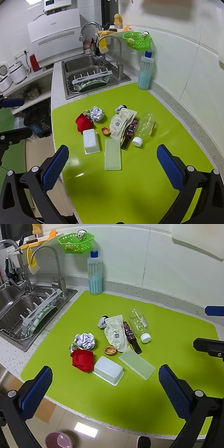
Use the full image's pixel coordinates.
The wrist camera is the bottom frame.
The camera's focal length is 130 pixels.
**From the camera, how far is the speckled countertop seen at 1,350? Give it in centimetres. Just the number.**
35.9

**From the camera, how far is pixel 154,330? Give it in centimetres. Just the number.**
45.9

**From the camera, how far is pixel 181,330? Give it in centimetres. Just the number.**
46.5

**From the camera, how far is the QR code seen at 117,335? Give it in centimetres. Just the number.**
39.5

